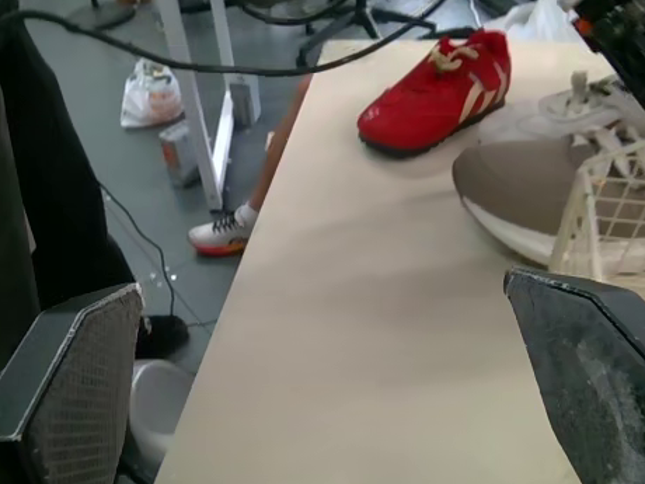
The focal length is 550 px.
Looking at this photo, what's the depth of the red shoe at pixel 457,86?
18.3 inches.
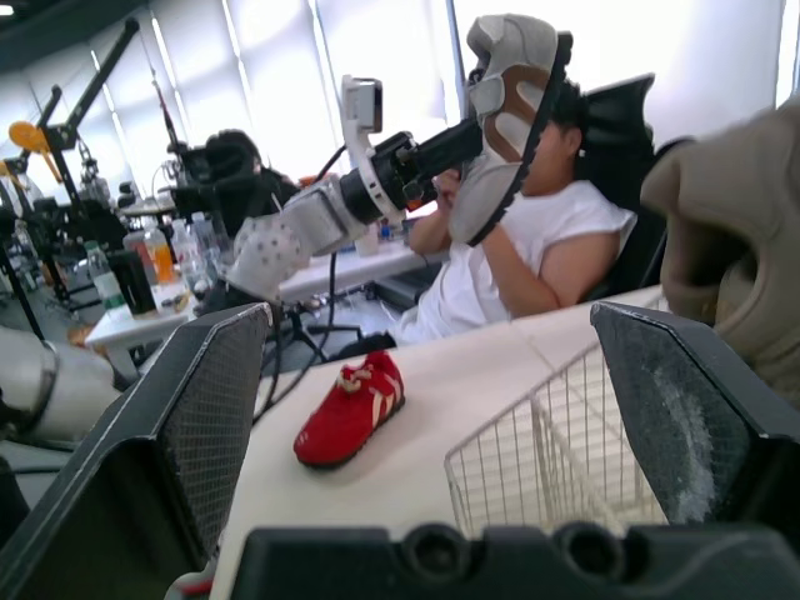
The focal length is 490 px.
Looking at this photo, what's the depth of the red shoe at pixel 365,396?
21.4 inches.
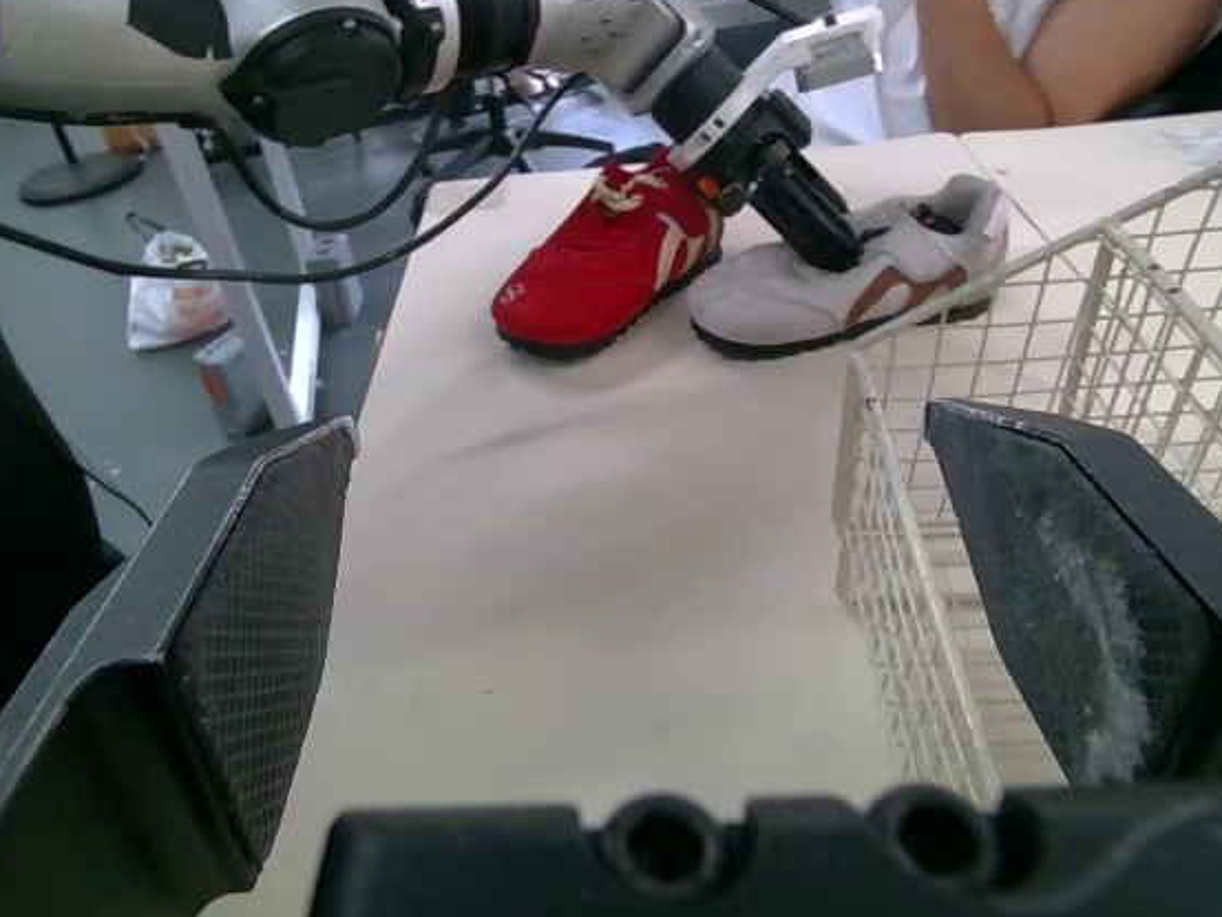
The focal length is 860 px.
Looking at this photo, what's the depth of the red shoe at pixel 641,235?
18.0 inches.
